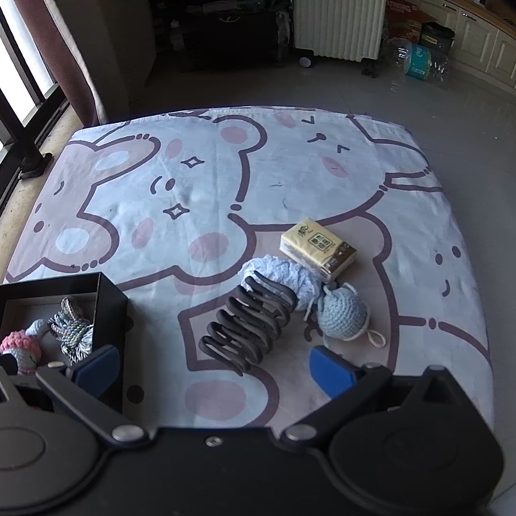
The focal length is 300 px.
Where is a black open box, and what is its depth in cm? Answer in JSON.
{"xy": [109, 301], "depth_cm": 29.3}
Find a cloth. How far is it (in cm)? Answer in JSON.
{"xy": [210, 190], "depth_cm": 40.1}
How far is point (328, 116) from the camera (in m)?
0.452
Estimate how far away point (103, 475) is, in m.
0.043
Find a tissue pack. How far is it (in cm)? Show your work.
Location: (318, 249)
Edge pixels: (288, 229), (345, 269)
Size in the image = √((345 - 288)² + (269 - 229)²) = 70 px
Physical size ≈ 7.7 cm
Distance = focal length × physical size / size in the image = 300 × 7.7 / 70 = 33.0 cm
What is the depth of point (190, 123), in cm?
47.7
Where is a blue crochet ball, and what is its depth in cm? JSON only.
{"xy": [341, 312], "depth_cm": 25.4}
